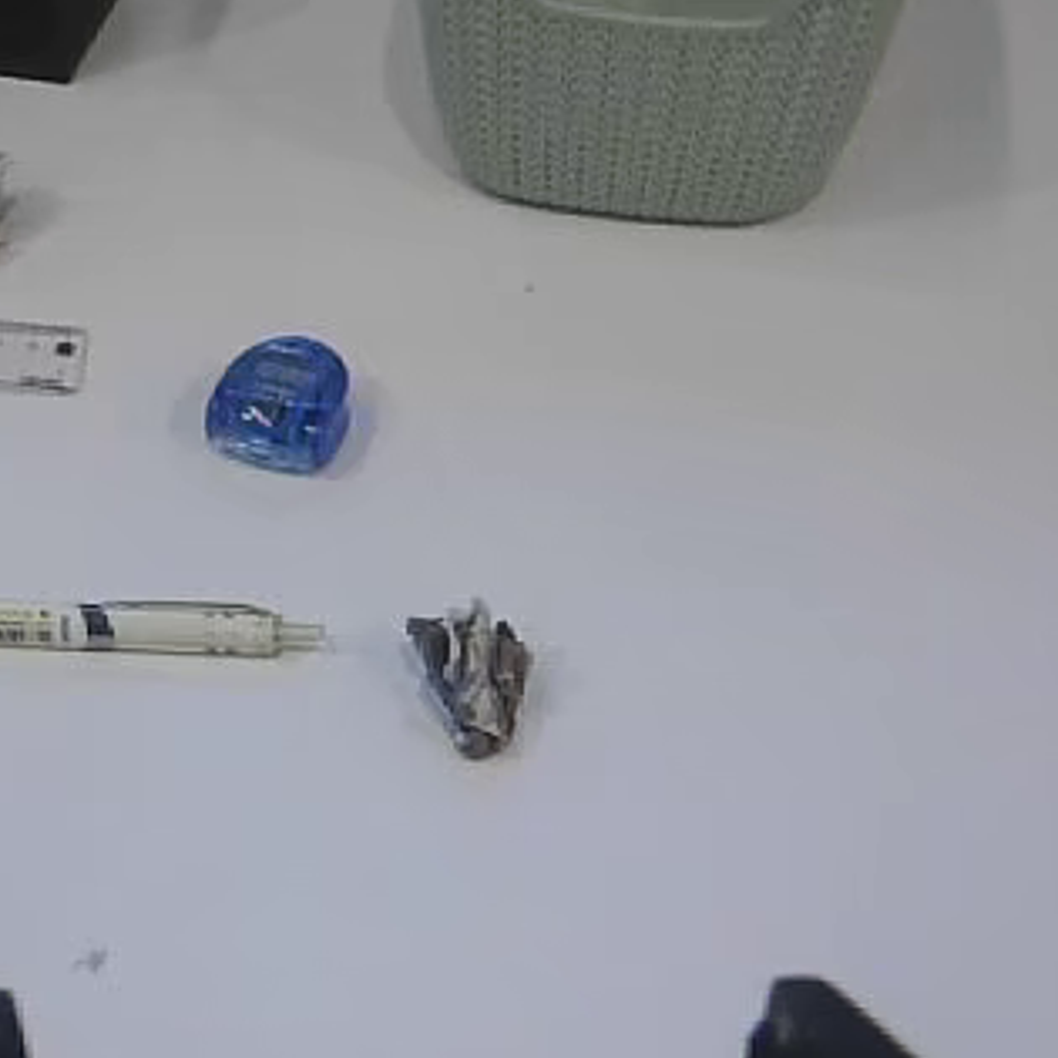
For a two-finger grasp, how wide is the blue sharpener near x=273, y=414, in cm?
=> Best guess: 3.8 centimeters.
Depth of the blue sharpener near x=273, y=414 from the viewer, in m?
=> Approximately 0.455 meters.
